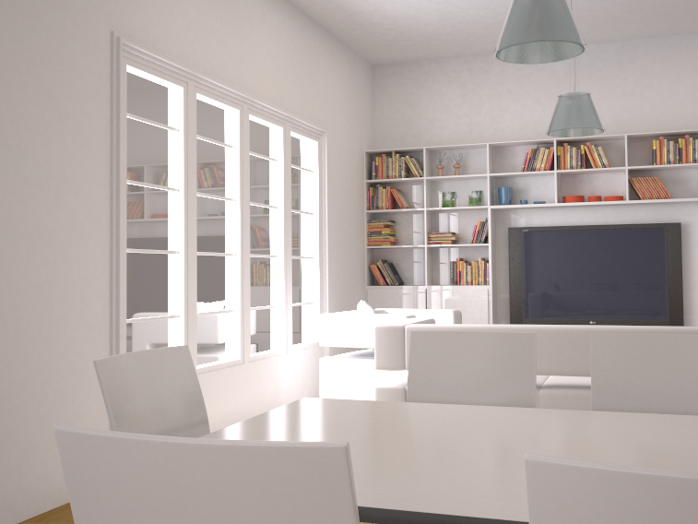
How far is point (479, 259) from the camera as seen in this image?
8.50 meters

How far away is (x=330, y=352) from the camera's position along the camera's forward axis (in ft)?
25.5

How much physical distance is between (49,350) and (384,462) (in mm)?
2687

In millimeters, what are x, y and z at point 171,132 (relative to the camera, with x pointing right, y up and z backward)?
(-1146, 834, -5221)

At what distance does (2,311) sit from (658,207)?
21.1 feet

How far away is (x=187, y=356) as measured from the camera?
8.51 ft

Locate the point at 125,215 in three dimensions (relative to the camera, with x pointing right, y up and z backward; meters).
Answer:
(-1.28, 0.27, -4.67)

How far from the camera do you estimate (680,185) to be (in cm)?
805

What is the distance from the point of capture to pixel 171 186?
5.22m

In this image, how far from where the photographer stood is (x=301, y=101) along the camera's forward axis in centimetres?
719

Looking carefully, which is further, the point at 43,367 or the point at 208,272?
the point at 208,272

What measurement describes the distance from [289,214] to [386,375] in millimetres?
1651

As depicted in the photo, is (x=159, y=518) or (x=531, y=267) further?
(x=531, y=267)

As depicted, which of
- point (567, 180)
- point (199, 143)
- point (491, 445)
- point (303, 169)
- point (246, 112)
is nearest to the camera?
point (491, 445)

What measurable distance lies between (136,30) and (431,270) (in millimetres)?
4745

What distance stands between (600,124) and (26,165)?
4336 millimetres

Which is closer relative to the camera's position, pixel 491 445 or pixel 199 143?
pixel 491 445

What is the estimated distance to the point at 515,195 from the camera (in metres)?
8.58

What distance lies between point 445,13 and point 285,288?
290 centimetres

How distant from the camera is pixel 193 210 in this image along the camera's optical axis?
5380 millimetres

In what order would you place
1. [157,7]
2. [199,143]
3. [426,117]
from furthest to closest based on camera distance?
[426,117], [199,143], [157,7]

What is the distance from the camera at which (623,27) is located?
7871mm

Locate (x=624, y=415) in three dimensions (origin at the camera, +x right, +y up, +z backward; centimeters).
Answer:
(81, -45, -245)
